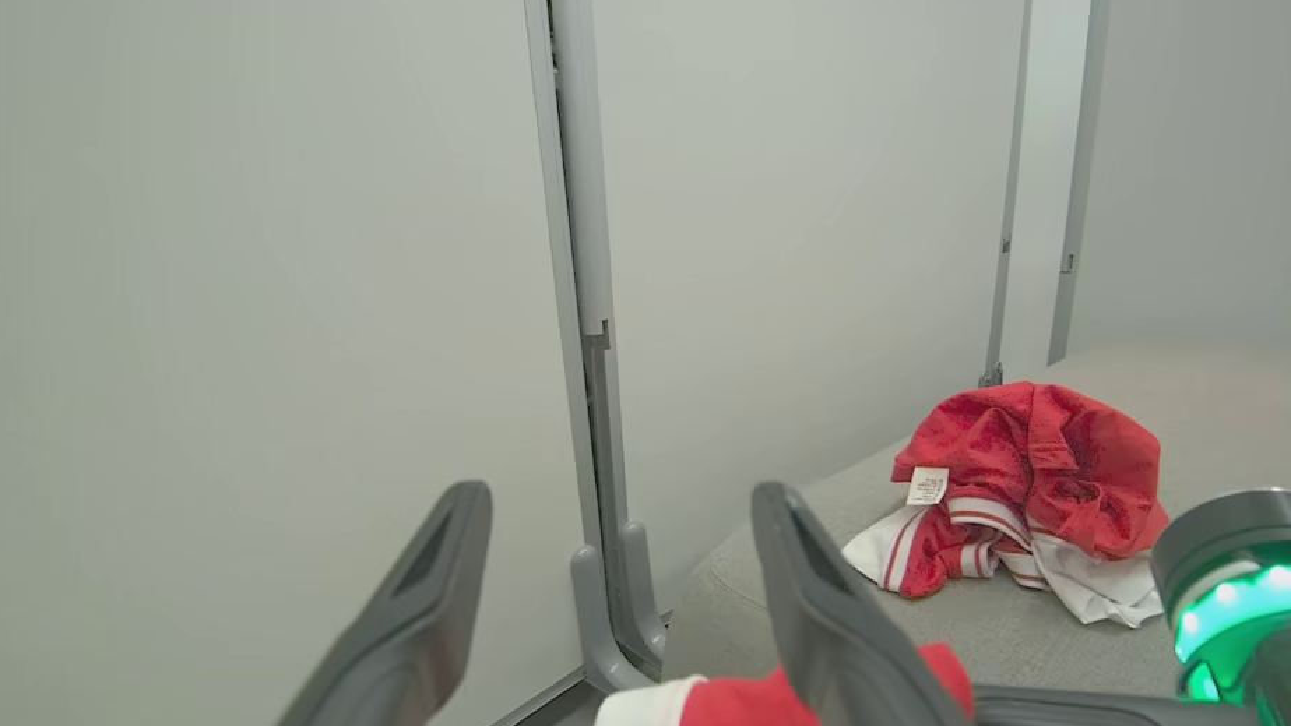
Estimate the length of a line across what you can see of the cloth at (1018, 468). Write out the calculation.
Physical size: about 12.7 cm
Endpoints: (1004, 568), (1031, 383)
Size in pixels = sqrt((1031 - 1004)^2 + (568 - 383)^2) = 187 px
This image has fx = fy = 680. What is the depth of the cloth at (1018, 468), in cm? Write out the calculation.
Distance from the camera = focal length * physical size / size in pixels = 680 * 12.7 / 187 = 46.2 cm
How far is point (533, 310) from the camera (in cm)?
69.1
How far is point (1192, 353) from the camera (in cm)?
92.1
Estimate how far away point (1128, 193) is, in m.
1.143
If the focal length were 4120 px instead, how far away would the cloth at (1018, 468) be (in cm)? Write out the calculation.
Distance from the camera = focal length * physical size / size in pixels = 4120 * 12.7 / 187 = 279.8 cm
